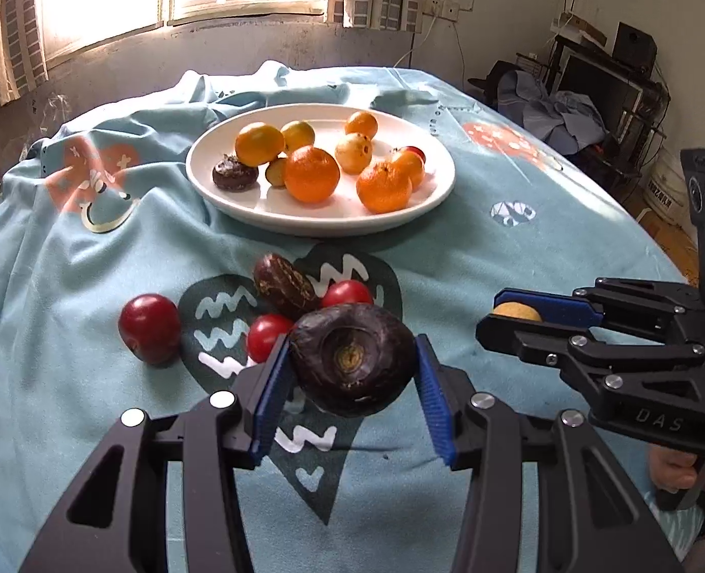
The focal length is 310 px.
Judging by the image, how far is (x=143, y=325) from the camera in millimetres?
139

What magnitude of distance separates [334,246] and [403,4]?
39.91 inches

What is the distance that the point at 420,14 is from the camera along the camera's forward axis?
72.9 cm

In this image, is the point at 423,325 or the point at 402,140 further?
the point at 402,140

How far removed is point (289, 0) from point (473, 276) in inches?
42.59

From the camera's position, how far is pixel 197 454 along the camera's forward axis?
5.8cm

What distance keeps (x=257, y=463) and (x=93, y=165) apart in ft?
1.093

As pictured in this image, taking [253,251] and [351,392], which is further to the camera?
[253,251]

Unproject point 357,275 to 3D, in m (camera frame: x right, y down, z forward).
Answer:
(0.004, -0.007, 0.205)

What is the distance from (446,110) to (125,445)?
0.522 m

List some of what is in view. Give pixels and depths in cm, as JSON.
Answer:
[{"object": "dark fruit", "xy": [352, 359], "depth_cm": 10.8}]

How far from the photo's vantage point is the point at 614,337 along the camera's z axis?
17.3cm

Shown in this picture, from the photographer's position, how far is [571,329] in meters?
0.108

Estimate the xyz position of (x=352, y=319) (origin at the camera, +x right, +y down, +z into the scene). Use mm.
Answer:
(0, 12, 115)

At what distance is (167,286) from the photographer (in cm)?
18.5

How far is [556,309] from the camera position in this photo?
13.5cm

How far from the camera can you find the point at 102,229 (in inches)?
8.52

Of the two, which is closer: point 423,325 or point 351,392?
point 351,392
